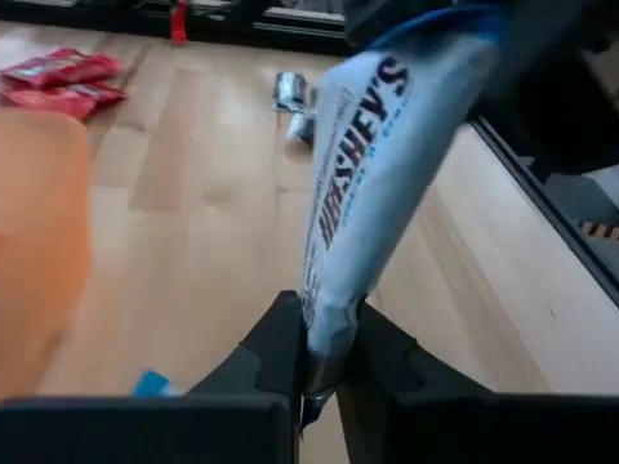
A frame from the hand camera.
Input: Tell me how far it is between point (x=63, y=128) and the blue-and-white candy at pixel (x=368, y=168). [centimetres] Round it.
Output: 16 cm.
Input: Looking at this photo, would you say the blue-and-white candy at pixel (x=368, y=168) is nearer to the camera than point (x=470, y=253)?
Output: Yes.
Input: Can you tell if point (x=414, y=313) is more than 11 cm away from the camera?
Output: Yes.
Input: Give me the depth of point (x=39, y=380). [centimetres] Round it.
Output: 15 cm.
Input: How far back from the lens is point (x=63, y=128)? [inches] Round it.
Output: 7 in.
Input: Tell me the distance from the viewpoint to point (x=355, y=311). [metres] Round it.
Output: 0.07 m.
